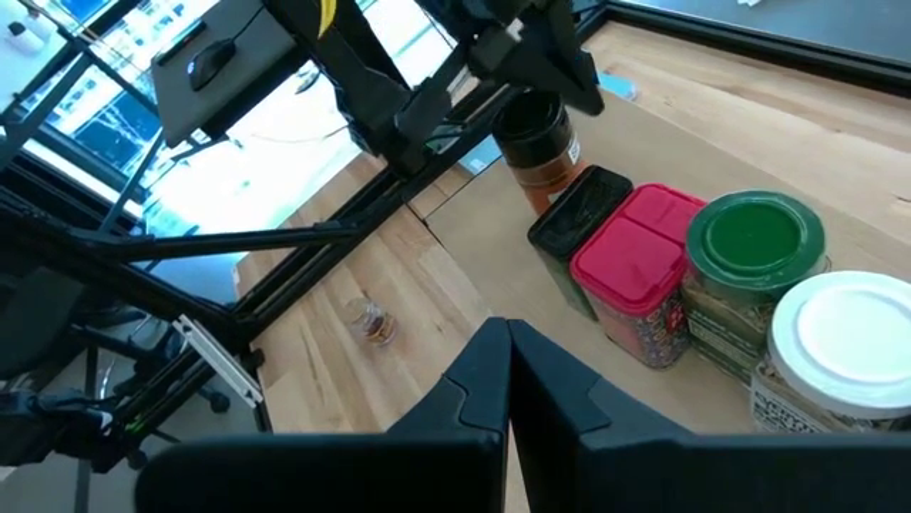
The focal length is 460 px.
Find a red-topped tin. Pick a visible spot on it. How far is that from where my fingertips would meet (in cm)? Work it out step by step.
Where the fingertips would meet: at (509, 337), depth ≈ 10.9 cm
Red-topped tin: at (628, 268), depth ≈ 21.7 cm
Forward = object depth - fingertip depth = 21.7 - 10.9 = 10.8 cm
Right of the fingertips ≈ 6.6 cm
Down from the fingertips ≈ -1.4 cm
Total distance = sqrt(forward^2 + right^2 + down^2) = sqrt(10.8^2 + 6.6^2 + (-1.4)^2) = 12.7 cm
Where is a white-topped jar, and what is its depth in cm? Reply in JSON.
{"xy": [833, 378], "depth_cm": 14.1}
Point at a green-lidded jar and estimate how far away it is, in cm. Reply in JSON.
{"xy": [757, 234], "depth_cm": 17.2}
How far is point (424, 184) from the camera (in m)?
0.685
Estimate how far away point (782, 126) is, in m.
0.472
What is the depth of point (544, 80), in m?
0.279
